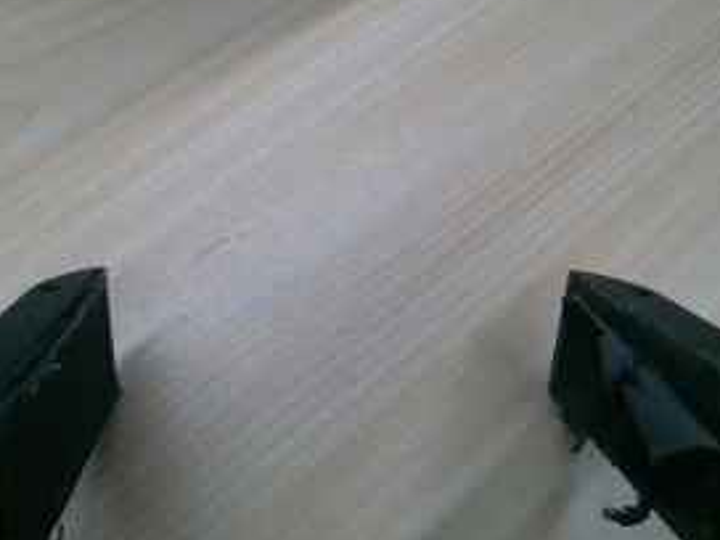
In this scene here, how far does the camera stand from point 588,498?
9.9cm

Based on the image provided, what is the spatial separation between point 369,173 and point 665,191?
0.064m

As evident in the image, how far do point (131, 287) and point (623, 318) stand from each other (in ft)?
0.272

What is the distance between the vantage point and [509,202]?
0.127m

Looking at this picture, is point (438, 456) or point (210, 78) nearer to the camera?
point (438, 456)

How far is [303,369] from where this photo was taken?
0.103 metres

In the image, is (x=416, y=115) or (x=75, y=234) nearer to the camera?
(x=75, y=234)

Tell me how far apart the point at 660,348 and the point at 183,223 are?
0.085 m

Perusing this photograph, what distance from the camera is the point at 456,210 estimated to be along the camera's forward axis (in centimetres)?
12.4

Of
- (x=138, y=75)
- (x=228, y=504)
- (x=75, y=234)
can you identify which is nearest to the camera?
(x=228, y=504)

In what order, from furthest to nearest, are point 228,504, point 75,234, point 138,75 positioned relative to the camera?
point 138,75 → point 75,234 → point 228,504

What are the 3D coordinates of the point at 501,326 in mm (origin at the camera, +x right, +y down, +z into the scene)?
(26, 11, 112)

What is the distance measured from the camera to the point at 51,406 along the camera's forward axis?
0.215 feet

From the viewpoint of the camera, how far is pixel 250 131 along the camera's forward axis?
129 millimetres

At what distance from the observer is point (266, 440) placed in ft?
0.317

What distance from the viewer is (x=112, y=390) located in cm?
9.3

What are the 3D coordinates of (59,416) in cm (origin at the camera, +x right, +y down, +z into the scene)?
(-3.8, 1.9, 6.8)

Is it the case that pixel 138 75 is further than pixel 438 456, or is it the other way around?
pixel 138 75

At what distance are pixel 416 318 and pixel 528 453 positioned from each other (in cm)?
3.0

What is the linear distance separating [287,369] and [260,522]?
0.026 meters

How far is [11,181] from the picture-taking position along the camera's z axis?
0.115m

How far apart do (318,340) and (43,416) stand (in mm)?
52

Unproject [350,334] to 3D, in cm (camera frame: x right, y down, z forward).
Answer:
(-0.2, 1.2, 10.8)
